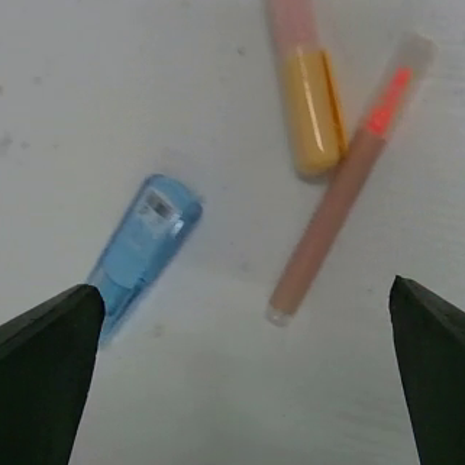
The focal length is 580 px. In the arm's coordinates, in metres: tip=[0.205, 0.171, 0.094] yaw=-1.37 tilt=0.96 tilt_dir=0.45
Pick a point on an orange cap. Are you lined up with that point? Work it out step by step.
Orange cap: at (299, 102)
Spot straight below the gripper: (321, 276)
Error right in the image ≈ -0.003 m
Error up in the image ≈ 0.064 m
Image right, in the arm's axes = (cos(yaw), sin(yaw)) = (cos(-1.37), sin(-1.37)) = (0.199, -0.980)
Image up, in the arm's axes = (-sin(yaw), cos(yaw)) = (0.980, 0.199)
Move = error right × image right + error up × image up = -0.003 × (0.199, -0.980) + 0.064 × (0.980, 0.199) = (0.062, 0.016) m
Target = tip + move = (0.205, 0.171) + (0.062, 0.016) = (0.267, 0.187) m
Length of the move = √(0.062² + 0.016²) = 0.064 m
Lined up (within 0.02 m)? 0.064 ≥ 0.02, so no
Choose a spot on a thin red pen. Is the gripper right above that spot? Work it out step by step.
Thin red pen: at (342, 209)
Spot straight below the gripper: (321, 276)
Error right in the image ≈ 0.009 m
Error up in the image ≈ 0.025 m
Image right, in the arm's axes = (cos(yaw), sin(yaw)) = (cos(-1.37), sin(-1.37)) = (0.199, -0.980)
Image up, in the arm's axes = (-sin(yaw), cos(yaw)) = (0.980, 0.199)
Move = error right × image right + error up × image up = 0.009 × (0.199, -0.980) + 0.025 × (0.980, 0.199) = (0.026, -0.004) m
Target = tip + move = (0.205, 0.171) + (0.026, -0.004) = (0.231, 0.167) m
Length of the move = √(0.026² + (-0.004)²) = 0.026 m
Lined up (within 0.02 m)? 0.026 ≥ 0.02, so no
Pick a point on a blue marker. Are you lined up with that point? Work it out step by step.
Blue marker: at (139, 245)
Spot straight below the gripper: (321, 276)
Error right in the image ≈ -0.073 m
Error up in the image ≈ 0.013 m
Image right, in the arm's axes = (cos(yaw), sin(yaw)) = (cos(-1.37), sin(-1.37)) = (0.199, -0.980)
Image up, in the arm's axes = (-sin(yaw), cos(yaw)) = (0.980, 0.199)
Move = error right × image right + error up × image up = -0.073 × (0.199, -0.980) + 0.013 × (0.980, 0.199) = (-0.002, 0.074) m
Target = tip + move = (0.205, 0.171) + (-0.002, 0.074) = (0.203, 0.245) m
Length of the move = √((-0.002)² + 0.074²) = 0.074 m
Lined up (within 0.02 m)? 0.074 ≥ 0.02, so no
